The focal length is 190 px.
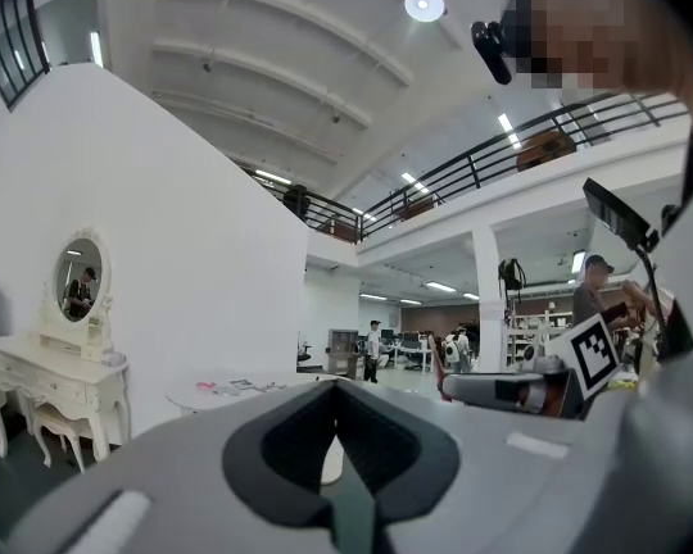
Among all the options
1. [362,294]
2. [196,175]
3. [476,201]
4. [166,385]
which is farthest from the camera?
[362,294]

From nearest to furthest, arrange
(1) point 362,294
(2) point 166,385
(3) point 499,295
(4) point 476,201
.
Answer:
(2) point 166,385
(3) point 499,295
(4) point 476,201
(1) point 362,294

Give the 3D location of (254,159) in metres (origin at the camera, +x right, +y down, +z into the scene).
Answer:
(-2.827, -3.751, 5.288)

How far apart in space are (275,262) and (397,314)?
18.243ft

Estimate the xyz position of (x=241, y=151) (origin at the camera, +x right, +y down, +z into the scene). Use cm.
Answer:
(-314.4, -391.2, 498.8)

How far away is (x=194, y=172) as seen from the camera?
1.207 metres

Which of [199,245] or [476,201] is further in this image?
[476,201]

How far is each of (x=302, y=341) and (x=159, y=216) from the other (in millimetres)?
3683

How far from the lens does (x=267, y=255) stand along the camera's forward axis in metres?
1.476

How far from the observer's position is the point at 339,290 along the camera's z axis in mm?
4933

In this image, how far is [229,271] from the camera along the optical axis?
50.42 inches

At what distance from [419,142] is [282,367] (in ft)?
20.450

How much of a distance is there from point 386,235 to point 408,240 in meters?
0.443

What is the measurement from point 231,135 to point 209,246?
547.7 cm

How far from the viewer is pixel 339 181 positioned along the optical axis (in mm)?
5319

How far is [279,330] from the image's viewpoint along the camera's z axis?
1.421 m

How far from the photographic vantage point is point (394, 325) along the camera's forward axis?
6.248 m

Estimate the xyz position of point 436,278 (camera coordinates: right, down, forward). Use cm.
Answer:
(247.9, 3.3, 509.6)

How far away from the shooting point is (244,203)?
142.5cm

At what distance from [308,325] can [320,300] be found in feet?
2.126

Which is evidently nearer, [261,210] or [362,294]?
[261,210]

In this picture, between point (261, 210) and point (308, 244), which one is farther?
point (308, 244)

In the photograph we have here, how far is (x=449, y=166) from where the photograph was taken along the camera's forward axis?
2840 mm
